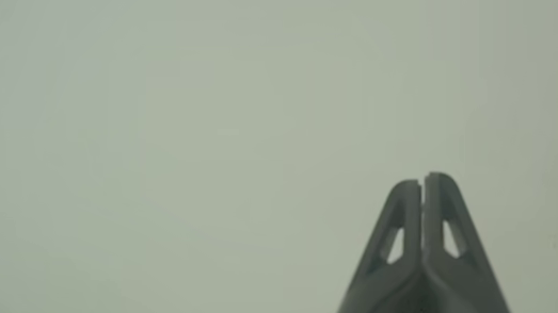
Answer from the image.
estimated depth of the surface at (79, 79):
73.2 centimetres
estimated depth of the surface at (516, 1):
60.2 centimetres
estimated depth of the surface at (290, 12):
64.9 centimetres
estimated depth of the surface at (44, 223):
86.5 centimetres
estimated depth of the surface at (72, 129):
77.4 centimetres
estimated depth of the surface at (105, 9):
68.0 centimetres
